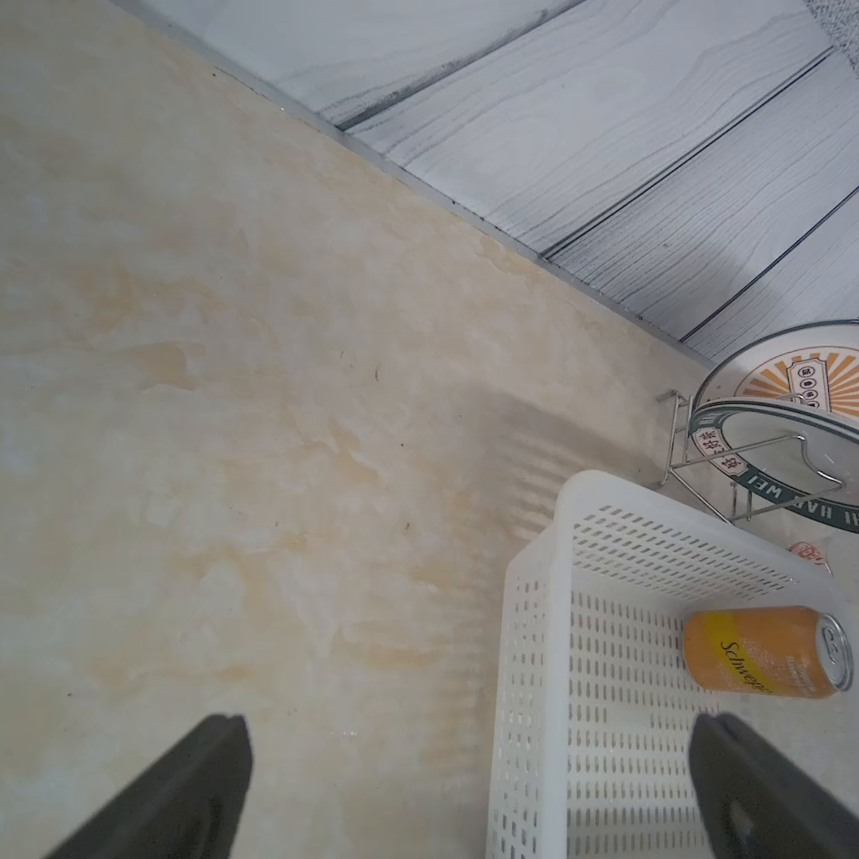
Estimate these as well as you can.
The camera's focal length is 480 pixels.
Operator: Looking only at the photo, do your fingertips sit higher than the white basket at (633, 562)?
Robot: No.
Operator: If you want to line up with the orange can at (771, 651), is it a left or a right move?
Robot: Right.
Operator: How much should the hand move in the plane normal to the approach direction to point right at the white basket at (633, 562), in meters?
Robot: 0.14 m right / 0.16 m down.
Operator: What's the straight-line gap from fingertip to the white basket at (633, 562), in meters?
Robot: 0.32 m.
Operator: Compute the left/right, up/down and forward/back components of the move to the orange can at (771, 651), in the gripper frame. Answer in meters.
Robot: 0.24 m right / 0.20 m down / 0.20 m forward.
